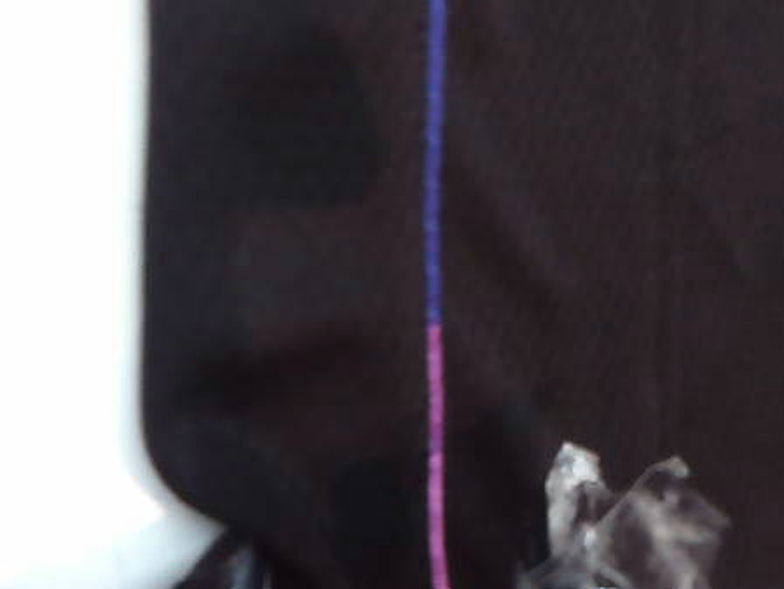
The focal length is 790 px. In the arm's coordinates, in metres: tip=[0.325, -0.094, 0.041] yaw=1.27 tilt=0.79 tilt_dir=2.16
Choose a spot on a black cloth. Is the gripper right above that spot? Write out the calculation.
Black cloth: at (723, 193)
Going straight down, the gripper lands at: (329, 510)
Offset right in the picture ≈ 0.079 m
Offset up in the picture ≈ 0.050 m
Picture right, in the arm's axes = (cos(yaw), sin(yaw)) = (cos(1.27), sin(1.27)) = (0.296, 0.955)
Picture up, in the arm's axes = (-sin(yaw), cos(yaw)) = (-0.955, 0.296)
Move = offset right × picture right + offset up × picture up = 0.079 × (0.296, 0.955) + 0.050 × (-0.955, 0.296) = (-0.024, 0.090) m
Goal = tip + move = (0.325, -0.094) + (-0.024, 0.090) = (0.301, -0.004) m
Distance to move = √((-0.024)² + 0.090²) = 0.093 m
Lined up (within 0.02 m)? 0.093 ≥ 0.02, so no
